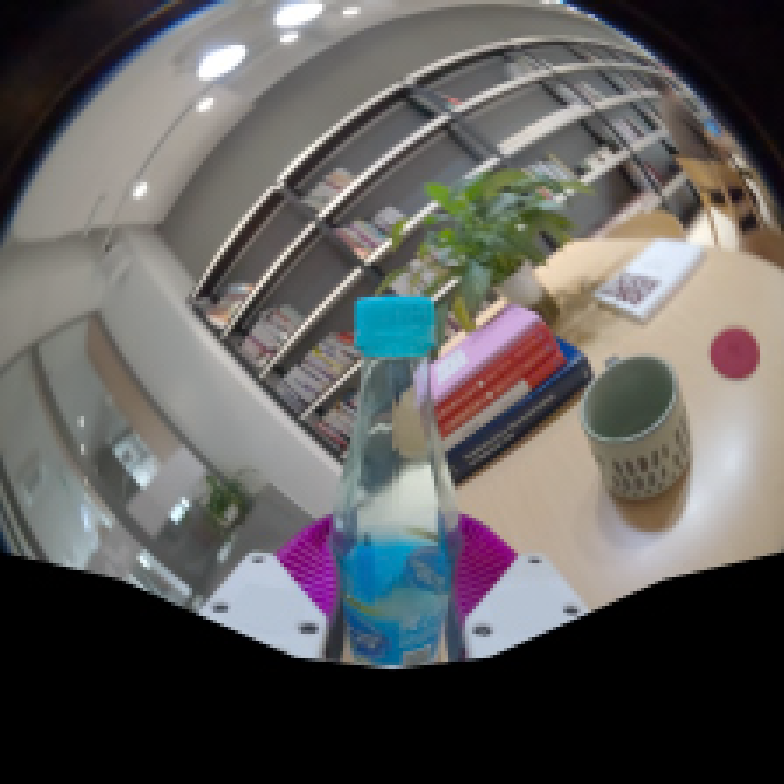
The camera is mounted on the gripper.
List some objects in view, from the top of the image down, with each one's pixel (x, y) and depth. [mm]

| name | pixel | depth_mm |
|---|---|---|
| potted green plant | [484, 232] | 440 |
| red book | [540, 337] | 347 |
| pink book | [481, 348] | 409 |
| red book | [547, 362] | 354 |
| dark blue book | [509, 428] | 380 |
| red book | [327, 432] | 2309 |
| potted green plant | [225, 502] | 2082 |

